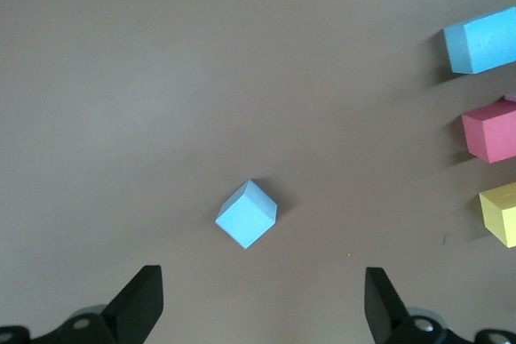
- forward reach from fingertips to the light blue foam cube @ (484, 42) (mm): 255
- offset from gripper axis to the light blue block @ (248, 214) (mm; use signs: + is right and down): -41, +44
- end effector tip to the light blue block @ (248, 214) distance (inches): 12.2
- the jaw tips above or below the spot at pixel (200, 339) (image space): above
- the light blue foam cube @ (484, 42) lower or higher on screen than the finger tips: higher
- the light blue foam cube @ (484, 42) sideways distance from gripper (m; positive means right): +0.245
